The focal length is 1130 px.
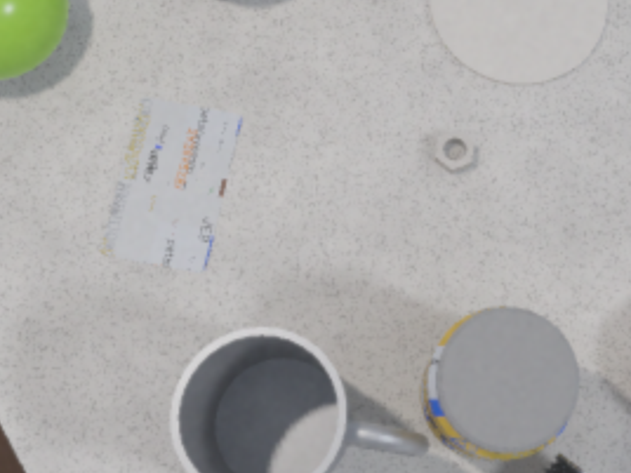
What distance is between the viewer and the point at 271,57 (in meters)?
0.609

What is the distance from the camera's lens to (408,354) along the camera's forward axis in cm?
57.5

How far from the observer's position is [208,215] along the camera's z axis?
59.3cm

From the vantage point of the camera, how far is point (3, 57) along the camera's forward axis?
56.5 cm
